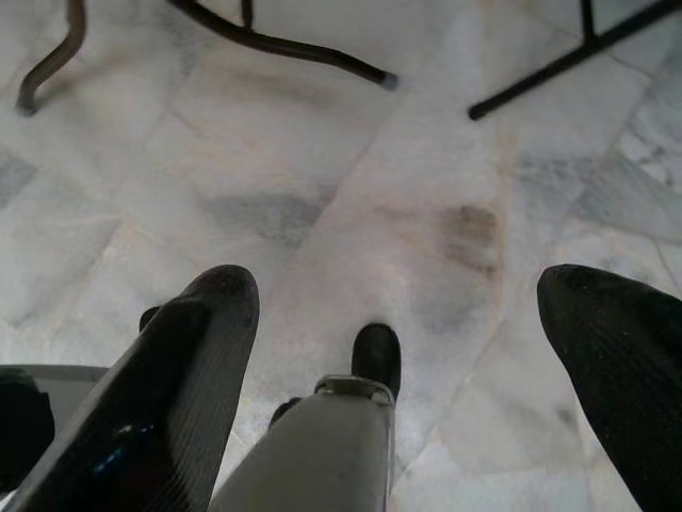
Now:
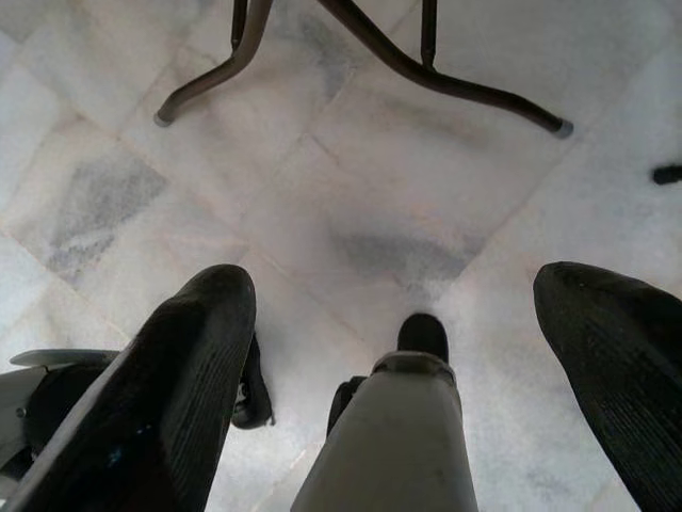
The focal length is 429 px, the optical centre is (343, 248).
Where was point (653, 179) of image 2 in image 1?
[470, 117]
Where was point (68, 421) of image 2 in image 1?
on the gripper
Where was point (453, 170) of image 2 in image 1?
[302, 128]
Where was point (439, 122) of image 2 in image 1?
[286, 87]
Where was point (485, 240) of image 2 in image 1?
[336, 187]
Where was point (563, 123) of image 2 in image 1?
[387, 76]
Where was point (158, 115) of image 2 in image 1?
[19, 105]
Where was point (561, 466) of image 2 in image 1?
[422, 377]
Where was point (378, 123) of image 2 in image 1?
[232, 93]
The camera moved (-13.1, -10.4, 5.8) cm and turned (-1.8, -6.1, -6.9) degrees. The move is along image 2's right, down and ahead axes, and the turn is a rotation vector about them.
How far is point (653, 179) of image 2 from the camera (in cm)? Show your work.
Same point in image 1: (470, 117)
Lens distortion: small
Corrected for the turn = (470, 117) rotated by (1.8, 6.1, 6.9) degrees = (540, 116)
Shift in x = 540 - 653 = -113 px
Pixels from centre = 540 - 343 = 197 px
Depth = (focal length · move right - pixels from centre · move ahead) / shift = (429 · (-13.1) - 197 · 5.8) / (-113) = (-5619.9 - 1142.6) / (-113) = -6762.5 / (-113) = 59.8 cm
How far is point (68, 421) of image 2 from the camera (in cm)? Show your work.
Same point in image 1: it moves with the camera, so can't triangulate
Depth ≈ 5.8 cm
